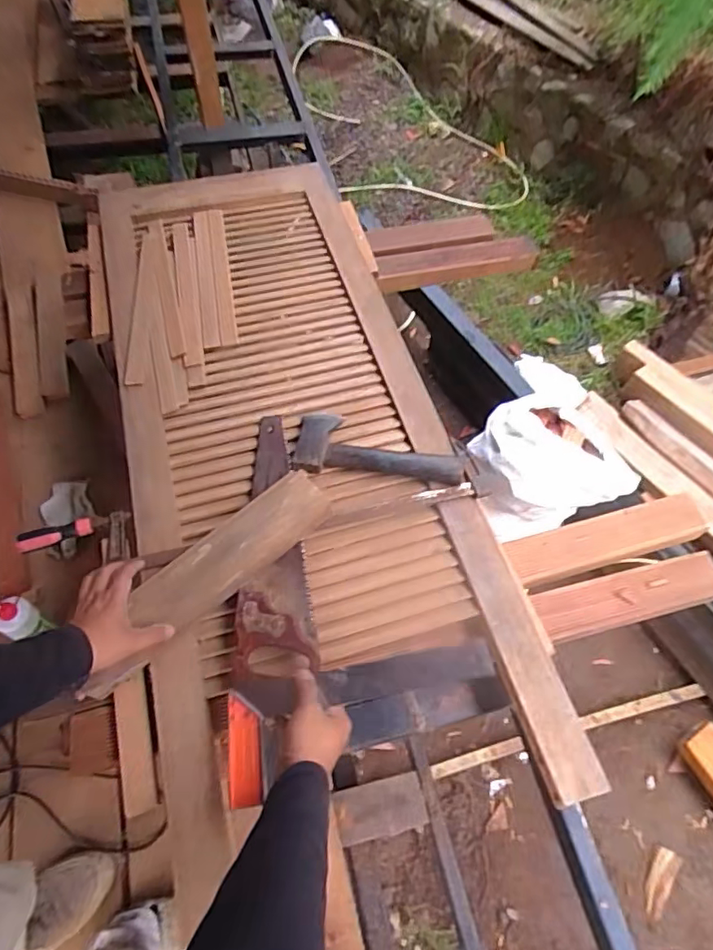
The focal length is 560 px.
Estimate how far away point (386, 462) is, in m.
0.856
